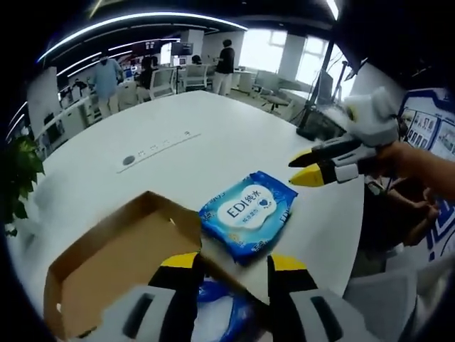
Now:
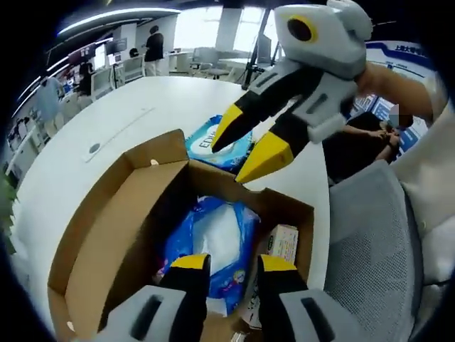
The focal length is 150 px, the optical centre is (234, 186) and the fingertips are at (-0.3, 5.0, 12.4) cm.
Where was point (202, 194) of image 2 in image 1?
[210, 276]
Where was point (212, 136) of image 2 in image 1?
[244, 202]
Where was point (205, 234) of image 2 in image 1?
[200, 310]
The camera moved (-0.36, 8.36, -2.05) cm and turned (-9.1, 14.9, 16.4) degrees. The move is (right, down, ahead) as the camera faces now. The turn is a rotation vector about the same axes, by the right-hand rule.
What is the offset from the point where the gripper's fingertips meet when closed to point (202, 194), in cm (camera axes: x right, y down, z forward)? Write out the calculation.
Match in image 1: (210, 276)
Lens distortion: too large to triangulate
Estimated depth: about 18.6 cm
Right of the camera = (x - centre x) * depth / focal length = (202 - 234) * 18.6 / 150 = -4.0 cm
Down from the camera = (y - centre y) * depth / focal length = (194 - 186) * 18.6 / 150 = 1.0 cm
From the fingertips = (right, down, depth) - fingertips = (-4.0, 1.0, 18.6) - (-0.3, 5.0, 12.4) = (-3.7, -4.0, 6.2) cm
Is that point where the fingertips would close? no
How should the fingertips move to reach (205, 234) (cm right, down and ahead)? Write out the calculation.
Match in image 1: (200, 310)
Lens distortion: too large to triangulate
Estimated depth: about 15.6 cm
Right of the camera: about -3.2 cm
Down from the camera: about 5.2 cm
From the fingertips = (right, down, depth) - fingertips = (-3.2, 5.2, 15.6) - (-0.3, 5.0, 12.4) = (-2.9, 0.2, 3.2) cm
Is that point where the fingertips would close? no
